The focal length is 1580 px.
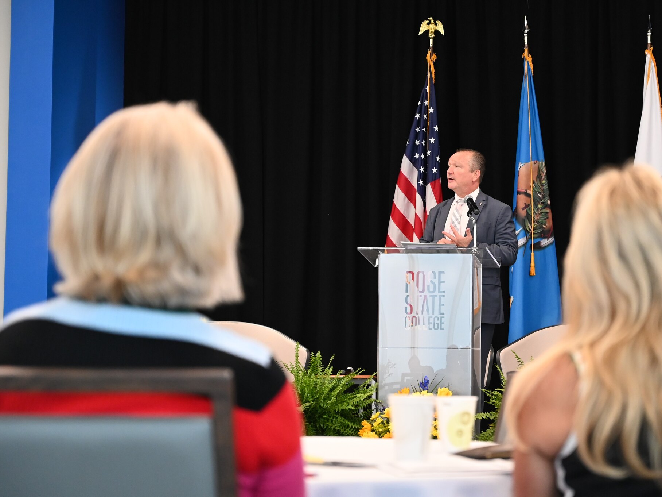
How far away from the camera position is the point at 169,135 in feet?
6.78

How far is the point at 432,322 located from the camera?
6.94 metres

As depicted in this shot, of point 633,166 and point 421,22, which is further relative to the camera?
point 421,22

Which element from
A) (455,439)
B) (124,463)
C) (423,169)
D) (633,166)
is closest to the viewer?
(124,463)

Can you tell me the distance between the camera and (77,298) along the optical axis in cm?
207

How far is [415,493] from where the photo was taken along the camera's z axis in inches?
98.3

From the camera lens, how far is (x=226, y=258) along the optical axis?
2.09 m

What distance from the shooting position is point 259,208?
42.2 ft

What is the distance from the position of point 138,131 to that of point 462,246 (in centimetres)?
618

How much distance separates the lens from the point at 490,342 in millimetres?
9718

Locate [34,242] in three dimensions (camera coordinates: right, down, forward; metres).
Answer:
(-1.89, -0.04, 10.07)

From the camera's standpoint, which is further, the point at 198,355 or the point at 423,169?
the point at 423,169

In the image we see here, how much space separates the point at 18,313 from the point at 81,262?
0.39 ft

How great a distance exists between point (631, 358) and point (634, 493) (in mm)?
185

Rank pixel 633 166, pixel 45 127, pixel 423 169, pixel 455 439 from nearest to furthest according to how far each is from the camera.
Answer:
1. pixel 633 166
2. pixel 455 439
3. pixel 45 127
4. pixel 423 169

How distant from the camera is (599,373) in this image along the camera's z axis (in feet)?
7.14

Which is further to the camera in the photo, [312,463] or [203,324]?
[312,463]

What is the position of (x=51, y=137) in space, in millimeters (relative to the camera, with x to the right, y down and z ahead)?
(-1803, -715, 10166)

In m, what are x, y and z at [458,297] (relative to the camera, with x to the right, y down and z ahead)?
(0.56, 0.22, 6.92)

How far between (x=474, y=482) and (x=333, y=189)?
10171mm

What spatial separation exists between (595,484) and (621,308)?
25cm

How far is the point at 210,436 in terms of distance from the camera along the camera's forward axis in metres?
1.77

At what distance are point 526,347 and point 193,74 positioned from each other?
21.3 feet
